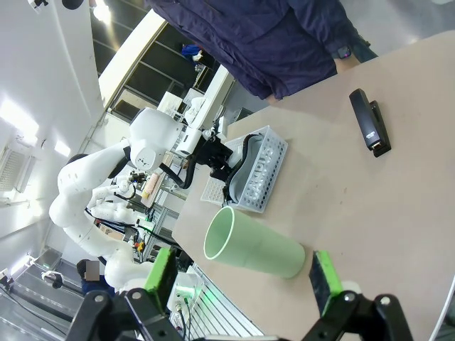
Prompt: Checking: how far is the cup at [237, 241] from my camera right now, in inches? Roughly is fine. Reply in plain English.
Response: The z-distance from the camera to the cup at [237, 241] is 14 in.

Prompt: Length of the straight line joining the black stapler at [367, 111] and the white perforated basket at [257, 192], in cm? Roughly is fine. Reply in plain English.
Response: The real-world distance between the black stapler at [367, 111] and the white perforated basket at [257, 192] is approximately 32 cm.

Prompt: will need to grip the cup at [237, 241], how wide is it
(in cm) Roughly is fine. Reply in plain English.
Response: In reality, the cup at [237, 241] is 7 cm wide.

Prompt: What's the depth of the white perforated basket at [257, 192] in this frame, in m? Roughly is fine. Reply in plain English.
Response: The white perforated basket at [257, 192] appears at a camera distance of 0.60 m.

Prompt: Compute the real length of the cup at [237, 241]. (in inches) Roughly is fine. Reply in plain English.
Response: A ruler laid along the cup at [237, 241] would read about 7 in.

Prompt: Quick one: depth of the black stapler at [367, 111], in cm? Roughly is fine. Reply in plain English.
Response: Looking through the camera, the black stapler at [367, 111] is about 36 cm away.

